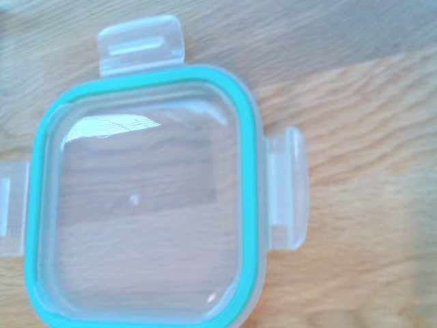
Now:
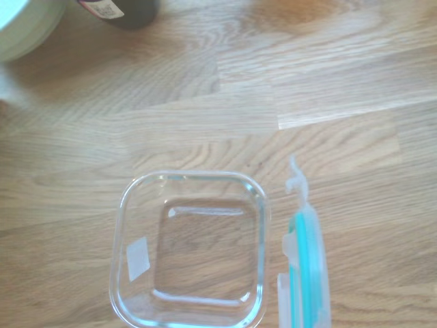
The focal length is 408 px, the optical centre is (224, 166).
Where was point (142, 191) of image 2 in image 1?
out of view
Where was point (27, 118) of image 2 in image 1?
out of view
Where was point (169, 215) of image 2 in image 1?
out of view
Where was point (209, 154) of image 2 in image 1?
out of view
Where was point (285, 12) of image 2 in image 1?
out of view
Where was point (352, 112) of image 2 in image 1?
out of view
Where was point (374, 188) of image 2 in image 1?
out of view
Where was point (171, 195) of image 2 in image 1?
out of view
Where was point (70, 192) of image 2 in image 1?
out of view
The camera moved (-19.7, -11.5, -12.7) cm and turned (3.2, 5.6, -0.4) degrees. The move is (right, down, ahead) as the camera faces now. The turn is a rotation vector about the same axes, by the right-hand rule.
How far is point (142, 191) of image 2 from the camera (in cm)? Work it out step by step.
Match in image 1: out of view, so can't triangulate
Depth ≈ 40.3 cm
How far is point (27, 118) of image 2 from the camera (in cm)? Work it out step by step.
Match in image 1: out of view, so can't triangulate
Depth ≈ 44.9 cm
